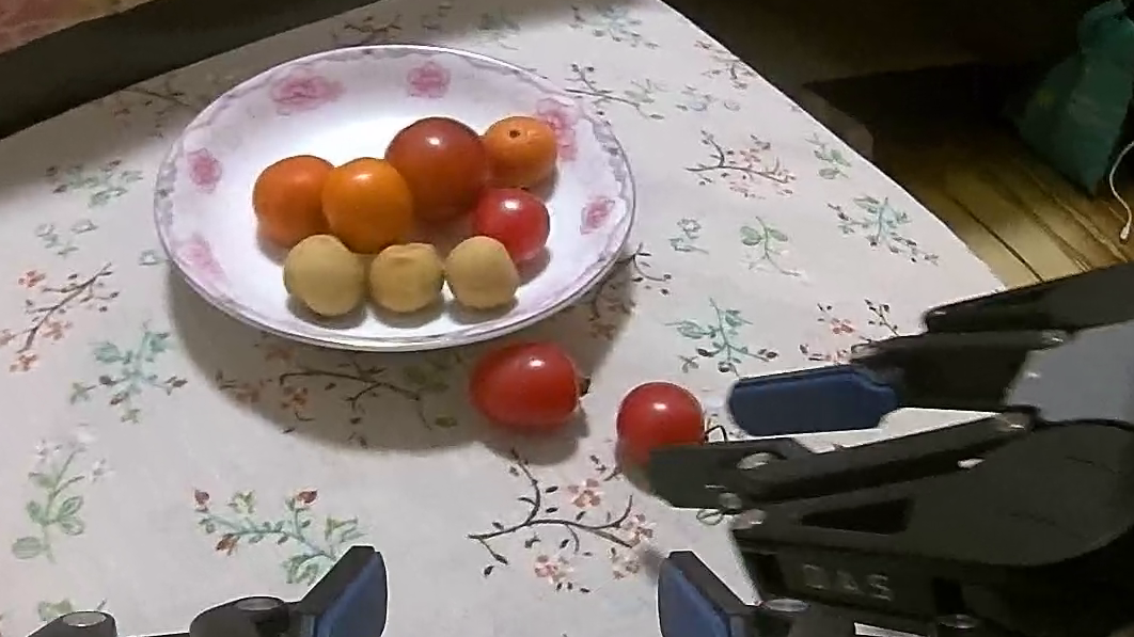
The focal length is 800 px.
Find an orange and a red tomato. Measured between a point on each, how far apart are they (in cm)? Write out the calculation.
Orange: at (366, 198), depth ≈ 27.4 cm
Red tomato: at (520, 386), depth ≈ 25.4 cm
Difference across the image ≈ 8.6 cm
Depth difference = 27.4 - 25.4 = 2.0 cm
Distance = √(difference across the image² + depth difference²) = √(8.6² + 2.0²) = 8.8 cm
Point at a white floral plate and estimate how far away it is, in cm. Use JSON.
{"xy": [336, 107], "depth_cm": 34.7}
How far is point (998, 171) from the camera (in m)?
0.980
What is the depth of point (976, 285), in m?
0.346
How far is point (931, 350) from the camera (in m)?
0.193
